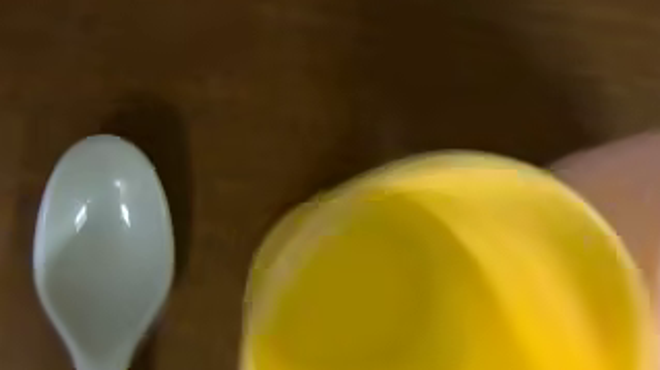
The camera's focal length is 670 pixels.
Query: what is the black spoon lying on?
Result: the spoon is actually white, and it's lying on a dark brown surface.
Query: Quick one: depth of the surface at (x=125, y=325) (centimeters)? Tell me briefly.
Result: Somewhere near 17.7 centimetres.
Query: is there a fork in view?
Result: no, there's no fork
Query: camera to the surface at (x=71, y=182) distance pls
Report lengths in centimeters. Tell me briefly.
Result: Depth: 17.1 centimetres.
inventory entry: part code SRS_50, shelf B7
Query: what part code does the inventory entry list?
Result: SRS_50
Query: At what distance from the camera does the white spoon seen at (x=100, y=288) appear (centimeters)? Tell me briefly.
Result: About 17.3 centimetres.
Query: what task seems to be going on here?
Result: handling a yellow cup-like container
